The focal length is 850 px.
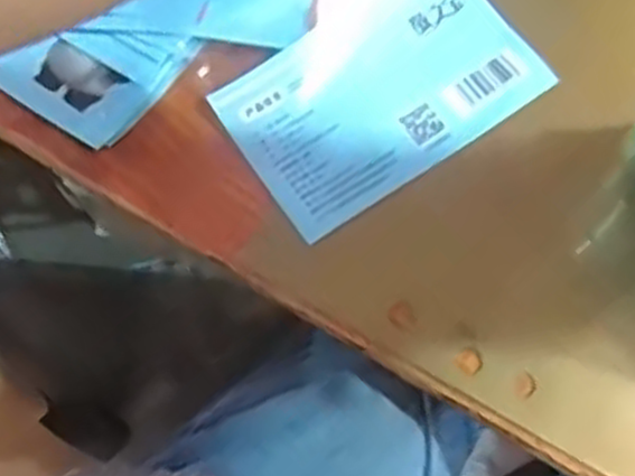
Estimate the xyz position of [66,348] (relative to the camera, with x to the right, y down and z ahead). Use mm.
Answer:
(-294, 131, 1014)

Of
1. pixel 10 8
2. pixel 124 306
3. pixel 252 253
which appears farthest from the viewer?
pixel 124 306

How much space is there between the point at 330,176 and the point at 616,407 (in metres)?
0.222

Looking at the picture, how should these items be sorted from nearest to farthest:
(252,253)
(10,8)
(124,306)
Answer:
1. (10,8)
2. (252,253)
3. (124,306)

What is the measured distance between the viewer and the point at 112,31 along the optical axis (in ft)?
1.827

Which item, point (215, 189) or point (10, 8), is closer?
point (10, 8)

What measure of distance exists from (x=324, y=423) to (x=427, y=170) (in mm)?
169

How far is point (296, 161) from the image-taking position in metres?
0.543

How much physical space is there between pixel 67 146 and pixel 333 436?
0.246m

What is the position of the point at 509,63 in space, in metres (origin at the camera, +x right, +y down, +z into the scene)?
(0.126, -0.114, 0.560)

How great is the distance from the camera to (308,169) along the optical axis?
54.1 centimetres

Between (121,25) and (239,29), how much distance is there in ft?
0.245

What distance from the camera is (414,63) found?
1.845 ft

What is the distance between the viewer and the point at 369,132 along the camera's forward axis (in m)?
0.548

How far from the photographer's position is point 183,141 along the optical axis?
55.2 centimetres

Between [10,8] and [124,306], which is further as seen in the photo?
[124,306]

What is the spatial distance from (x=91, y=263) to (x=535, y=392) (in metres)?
0.742

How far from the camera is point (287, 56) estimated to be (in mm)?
560

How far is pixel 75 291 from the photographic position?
1053 mm

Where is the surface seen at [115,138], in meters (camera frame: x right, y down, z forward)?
(-0.127, -0.063, 0.548)

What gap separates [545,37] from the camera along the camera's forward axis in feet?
2.047

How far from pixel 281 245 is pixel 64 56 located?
0.190 meters
